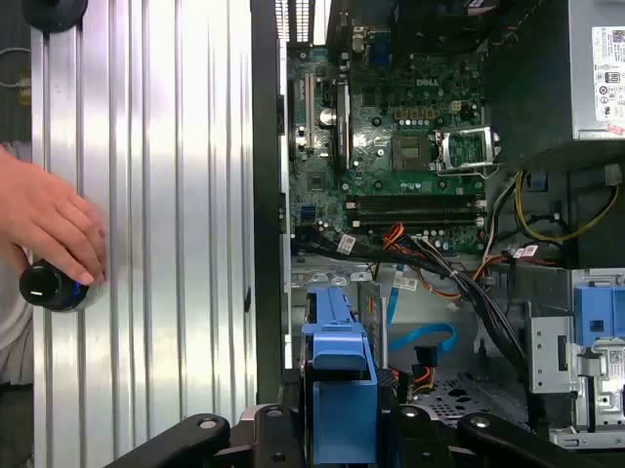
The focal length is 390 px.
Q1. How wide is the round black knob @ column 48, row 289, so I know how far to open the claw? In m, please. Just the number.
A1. 0.042

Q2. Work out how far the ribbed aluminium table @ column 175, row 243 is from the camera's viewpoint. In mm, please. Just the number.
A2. 465

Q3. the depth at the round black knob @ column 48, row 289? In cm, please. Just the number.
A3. 40.7

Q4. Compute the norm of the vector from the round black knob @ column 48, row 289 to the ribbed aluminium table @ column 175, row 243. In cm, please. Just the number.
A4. 13.8

